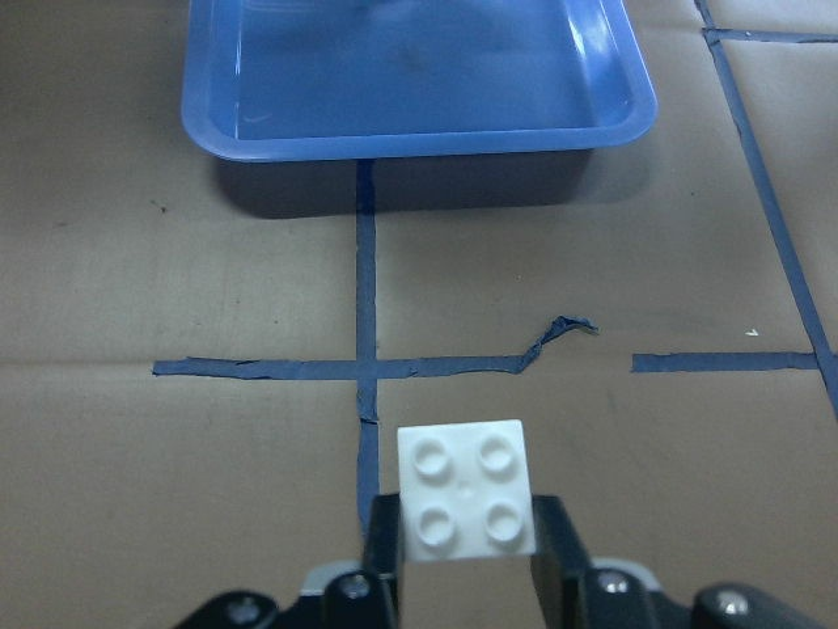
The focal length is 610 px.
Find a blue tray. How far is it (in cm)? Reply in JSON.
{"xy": [292, 79], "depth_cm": 37.5}
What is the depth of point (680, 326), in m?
0.319
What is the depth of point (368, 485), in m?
0.274
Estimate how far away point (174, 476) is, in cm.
27.0
